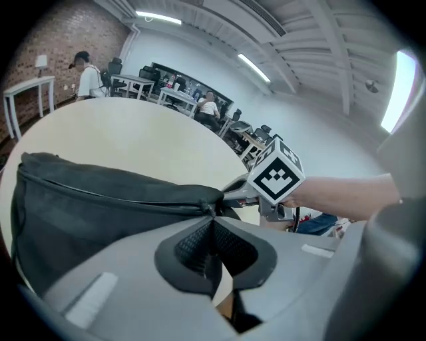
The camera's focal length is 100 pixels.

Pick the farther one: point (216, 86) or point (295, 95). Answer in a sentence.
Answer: Point (216, 86) is more distant.
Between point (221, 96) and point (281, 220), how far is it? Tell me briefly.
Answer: Looks like 4.60 metres.
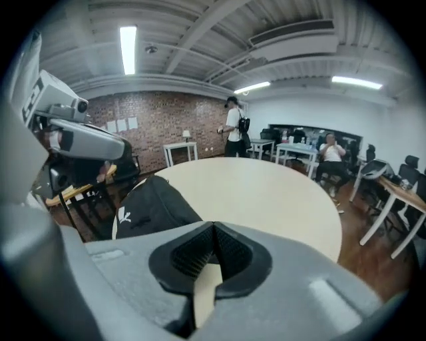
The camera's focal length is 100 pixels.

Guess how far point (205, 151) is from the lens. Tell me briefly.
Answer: About 3.74 metres from the camera.
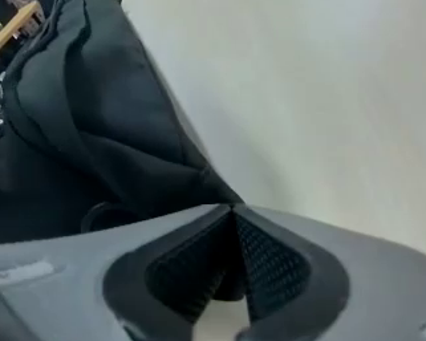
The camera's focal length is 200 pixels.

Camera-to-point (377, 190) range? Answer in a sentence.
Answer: It's 0.12 metres away.
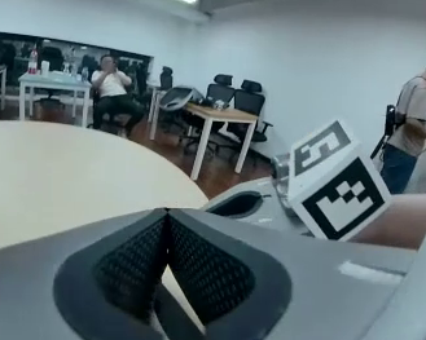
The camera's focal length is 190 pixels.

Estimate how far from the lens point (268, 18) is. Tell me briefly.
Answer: 2.61 metres.
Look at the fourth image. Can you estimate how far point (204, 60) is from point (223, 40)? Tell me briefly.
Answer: Close to 0.65 metres.
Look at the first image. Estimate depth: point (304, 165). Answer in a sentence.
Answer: Point (304, 165) sits about 2.05 metres away.
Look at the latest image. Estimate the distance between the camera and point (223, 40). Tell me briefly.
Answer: 3.35 metres.
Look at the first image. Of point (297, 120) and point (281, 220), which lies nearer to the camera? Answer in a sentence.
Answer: It looks like point (281, 220) is nearer.
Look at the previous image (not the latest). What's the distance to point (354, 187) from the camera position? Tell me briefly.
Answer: Roughly 0.12 metres from the viewpoint.
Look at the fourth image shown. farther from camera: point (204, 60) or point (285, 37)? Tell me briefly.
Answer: Point (204, 60).
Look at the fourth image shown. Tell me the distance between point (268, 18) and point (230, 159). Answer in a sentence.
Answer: That's roughly 2.40 metres.
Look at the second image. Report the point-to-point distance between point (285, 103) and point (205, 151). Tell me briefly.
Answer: Straight line: 3.55 metres.
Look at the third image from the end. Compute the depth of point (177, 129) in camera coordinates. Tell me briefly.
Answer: Roughly 2.84 metres.
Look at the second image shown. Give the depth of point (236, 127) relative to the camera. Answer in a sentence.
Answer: It's roughly 1.58 metres from the lens.
